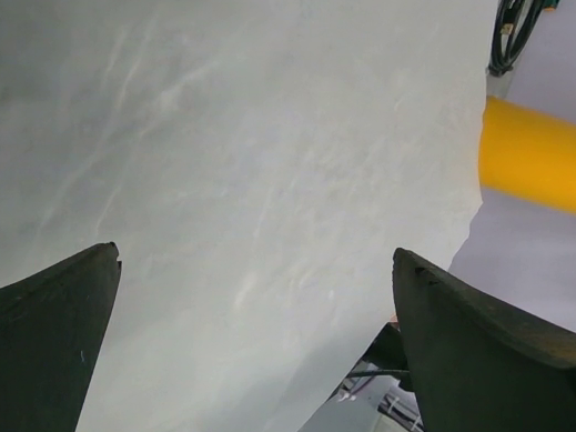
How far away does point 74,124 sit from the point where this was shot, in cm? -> 21.0 cm
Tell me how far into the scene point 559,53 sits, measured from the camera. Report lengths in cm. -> 80.8 cm
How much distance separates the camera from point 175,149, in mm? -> 264 mm
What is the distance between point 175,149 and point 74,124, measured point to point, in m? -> 0.064 m
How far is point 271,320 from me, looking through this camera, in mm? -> 444 mm
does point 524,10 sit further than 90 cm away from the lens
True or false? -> false
